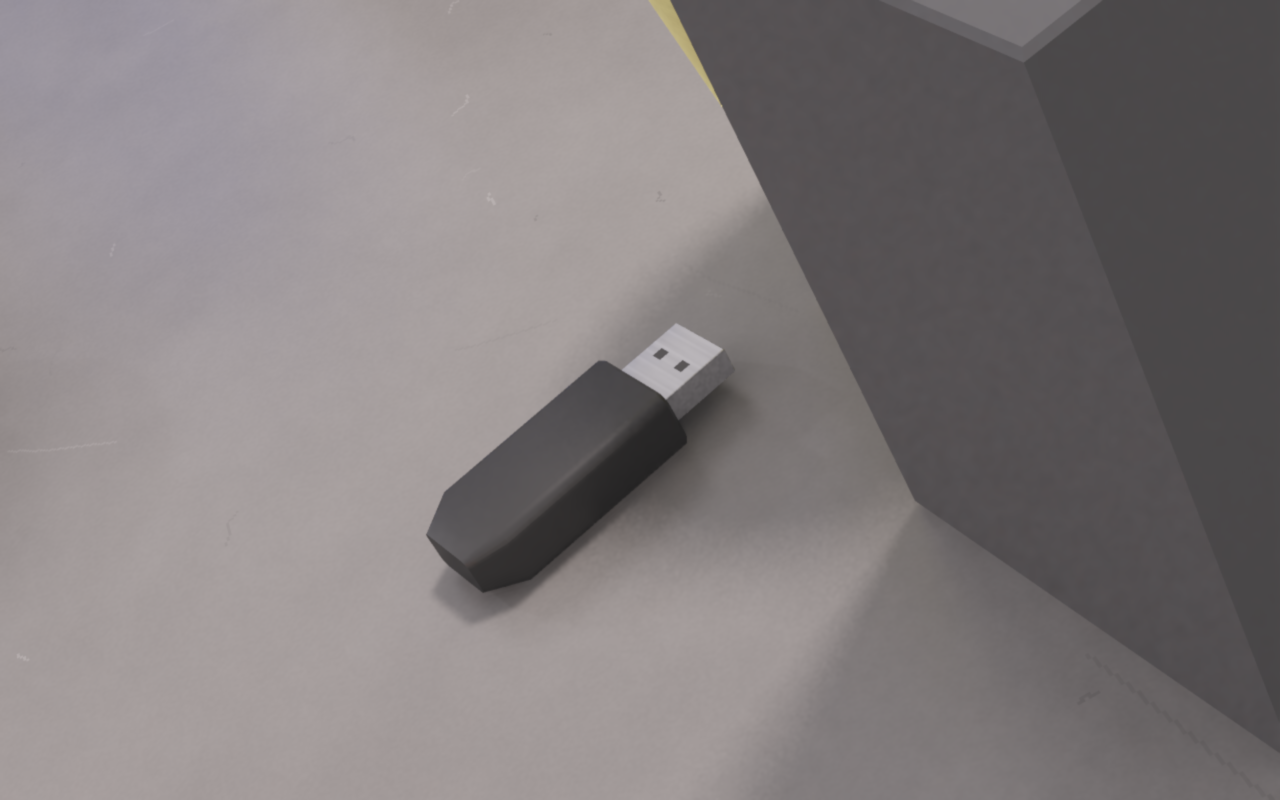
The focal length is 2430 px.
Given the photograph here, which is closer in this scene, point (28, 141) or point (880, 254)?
point (880, 254)

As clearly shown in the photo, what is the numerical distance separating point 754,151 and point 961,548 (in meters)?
0.06

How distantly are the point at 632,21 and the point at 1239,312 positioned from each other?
221 mm

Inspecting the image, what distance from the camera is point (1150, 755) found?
0.27m

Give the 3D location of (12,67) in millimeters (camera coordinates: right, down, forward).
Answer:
(-136, -72, 527)

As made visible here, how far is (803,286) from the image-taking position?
0.36 m

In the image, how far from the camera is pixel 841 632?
30.2cm

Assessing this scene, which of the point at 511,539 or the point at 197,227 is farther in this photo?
the point at 197,227

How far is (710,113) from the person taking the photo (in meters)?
0.40

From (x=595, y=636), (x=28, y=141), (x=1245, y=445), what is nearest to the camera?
(x=1245, y=445)

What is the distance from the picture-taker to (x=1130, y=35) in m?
0.21

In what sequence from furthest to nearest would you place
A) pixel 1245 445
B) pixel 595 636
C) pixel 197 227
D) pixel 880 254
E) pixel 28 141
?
pixel 28 141 > pixel 197 227 > pixel 595 636 > pixel 880 254 > pixel 1245 445

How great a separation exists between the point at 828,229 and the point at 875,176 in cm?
2.3

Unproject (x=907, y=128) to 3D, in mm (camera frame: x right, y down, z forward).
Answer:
(26, -26, 232)

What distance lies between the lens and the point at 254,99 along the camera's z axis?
470 mm

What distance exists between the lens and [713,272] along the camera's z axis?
36.8cm

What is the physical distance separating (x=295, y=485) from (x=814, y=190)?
0.438ft

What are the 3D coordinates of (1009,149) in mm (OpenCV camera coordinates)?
(33, -22, 216)

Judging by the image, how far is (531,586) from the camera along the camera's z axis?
0.33 metres

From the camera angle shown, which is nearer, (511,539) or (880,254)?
(880,254)

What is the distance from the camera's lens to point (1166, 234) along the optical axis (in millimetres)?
219
